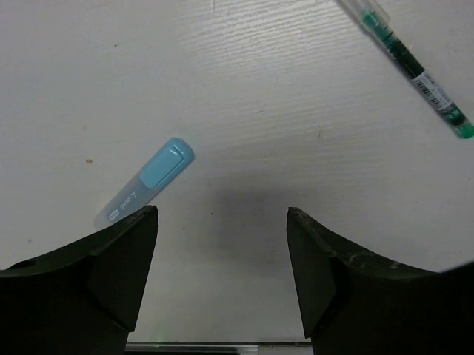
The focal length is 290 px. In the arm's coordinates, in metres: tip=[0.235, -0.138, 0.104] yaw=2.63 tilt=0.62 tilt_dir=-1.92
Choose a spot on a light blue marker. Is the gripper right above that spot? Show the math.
Light blue marker: pixel (145, 183)
Spot straight below the gripper: (239, 169)
Error right in the image: about -0.076 m
Error up in the image: about -0.012 m
Image right, in the arm's axes = (cos(yaw), sin(yaw)) = (cos(2.63), sin(2.63)) = (-0.872, 0.490)
Image up, in the arm's axes = (-sin(yaw), cos(yaw)) = (-0.490, -0.872)
Move = error right * image right + error up * image up = -0.076 * (-0.872, 0.490) + (-0.012) * (-0.490, -0.872) = (0.072, -0.027) m
Target = tip + move = (0.235, -0.138) + (0.072, -0.027) = (0.307, -0.165) m
Length of the move = sqrt(0.072^2 + (-0.027)^2) = 0.077 m
Lined up (within 0.02 m)? 0.077 >= 0.02, so no
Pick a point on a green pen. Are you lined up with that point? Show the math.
Green pen: pixel (411, 63)
Spot straight below the gripper: (239, 169)
Error right in the image: about 0.117 m
Error up in the image: about 0.079 m
Image right, in the arm's axes = (cos(yaw), sin(yaw)) = (cos(2.63), sin(2.63)) = (-0.872, 0.490)
Image up, in the arm's axes = (-sin(yaw), cos(yaw)) = (-0.490, -0.872)
Move = error right * image right + error up * image up = 0.117 * (-0.872, 0.490) + 0.079 * (-0.490, -0.872) = (-0.141, -0.012) m
Target = tip + move = (0.235, -0.138) + (-0.141, -0.012) = (0.094, -0.150) m
Length of the move = sqrt((-0.141)^2 + (-0.012)^2) = 0.142 m
Lined up (within 0.02 m)? 0.142 >= 0.02, so no
